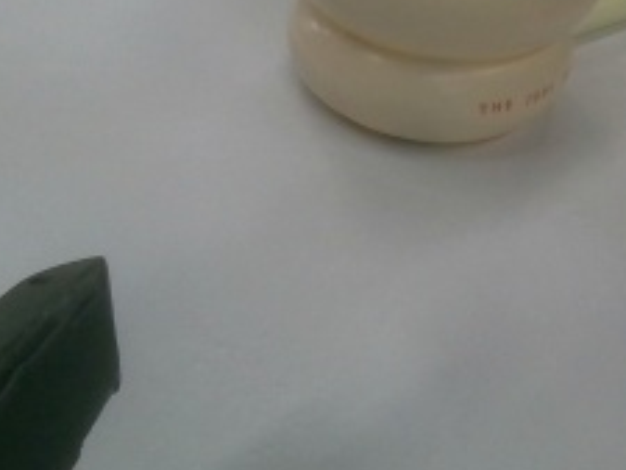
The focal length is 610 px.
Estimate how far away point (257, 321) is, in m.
0.160
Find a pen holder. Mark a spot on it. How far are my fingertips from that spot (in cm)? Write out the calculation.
Where the fingertips would meet: pixel (375, 285), depth ≈ 11.4 cm
Pen holder: pixel (449, 23), depth ≈ 16.9 cm
Forward = object depth − fingertip depth = 16.9 − 11.4 = 5.5 cm
Right of the fingertips ≈ 2.6 cm
Down from the fingertips ≈ -7.0 cm
Total distance = √(forward² + right² + down²) = √(5.5² + 2.6² + (-7.0)²) = 9.3 cm
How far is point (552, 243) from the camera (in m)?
0.184
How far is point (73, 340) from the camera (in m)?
0.080
